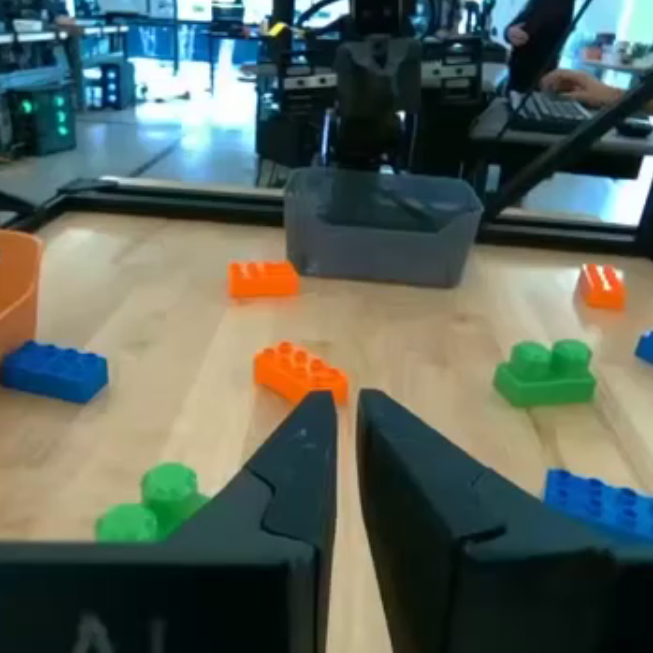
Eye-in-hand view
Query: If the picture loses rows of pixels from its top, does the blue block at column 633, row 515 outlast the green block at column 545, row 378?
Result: yes
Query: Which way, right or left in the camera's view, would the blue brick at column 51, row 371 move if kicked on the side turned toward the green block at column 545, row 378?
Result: left
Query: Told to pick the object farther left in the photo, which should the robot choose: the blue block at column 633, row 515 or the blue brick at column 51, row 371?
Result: the blue brick
